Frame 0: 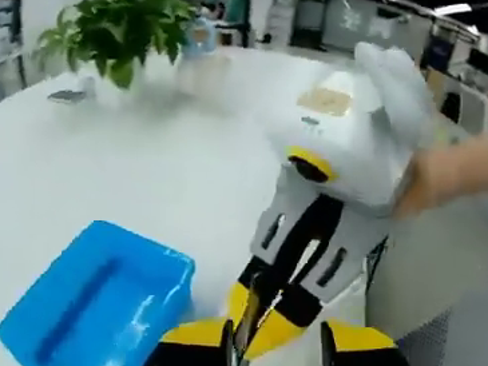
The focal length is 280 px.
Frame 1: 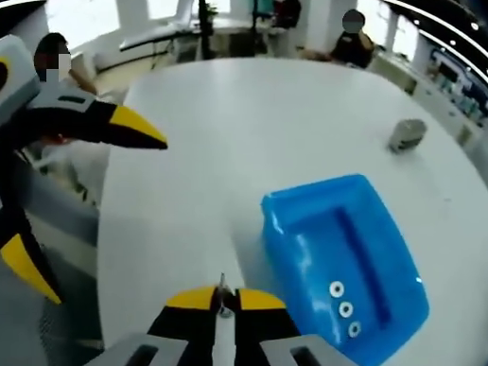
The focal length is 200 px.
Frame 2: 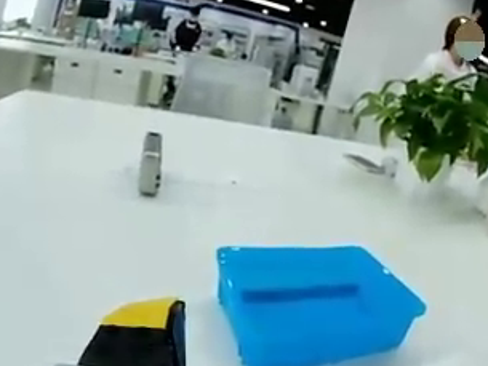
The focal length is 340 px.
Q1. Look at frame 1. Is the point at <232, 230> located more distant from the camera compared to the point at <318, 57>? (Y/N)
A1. N

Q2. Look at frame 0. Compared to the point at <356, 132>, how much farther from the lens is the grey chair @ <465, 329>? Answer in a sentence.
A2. The gap is 6.5 centimeters.

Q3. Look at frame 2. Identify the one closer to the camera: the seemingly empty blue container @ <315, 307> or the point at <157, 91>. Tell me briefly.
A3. Going with the seemingly empty blue container @ <315, 307>.

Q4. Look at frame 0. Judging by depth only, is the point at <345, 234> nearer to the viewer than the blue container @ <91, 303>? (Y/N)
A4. Y

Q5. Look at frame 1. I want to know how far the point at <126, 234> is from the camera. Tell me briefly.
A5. Close to 18.4 centimeters.

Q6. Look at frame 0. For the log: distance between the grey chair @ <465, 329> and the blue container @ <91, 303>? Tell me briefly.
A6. About 36.7 centimeters apart.

